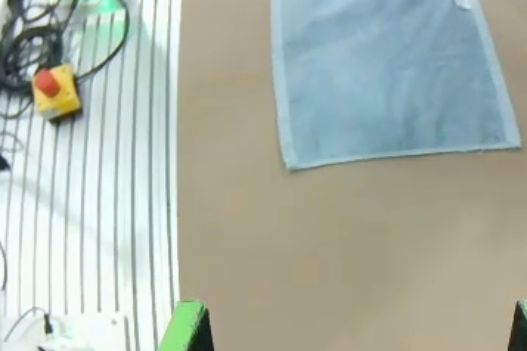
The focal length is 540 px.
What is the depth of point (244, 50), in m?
0.79
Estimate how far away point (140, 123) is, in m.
0.89
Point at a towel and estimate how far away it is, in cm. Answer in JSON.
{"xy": [393, 70], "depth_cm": 78.8}
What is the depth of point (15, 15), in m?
0.94
